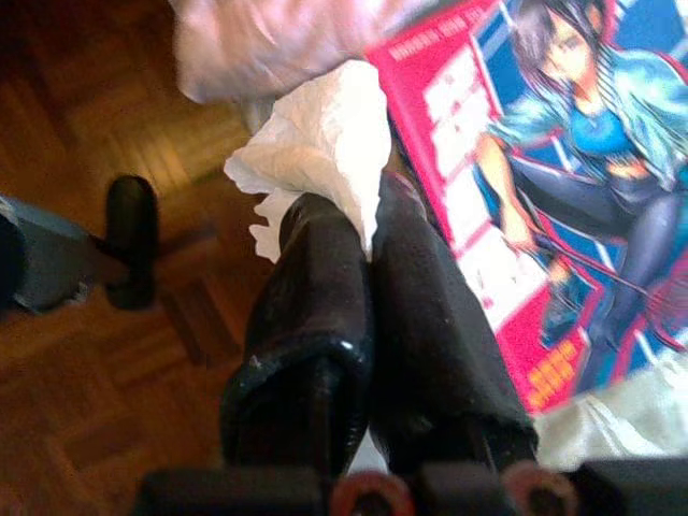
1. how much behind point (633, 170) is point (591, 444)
About 1.3in.
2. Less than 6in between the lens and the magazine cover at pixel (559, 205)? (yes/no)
No.
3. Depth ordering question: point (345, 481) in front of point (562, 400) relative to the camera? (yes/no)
Yes.
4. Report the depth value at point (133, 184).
About 25.6in.
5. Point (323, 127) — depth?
About 3.5in.
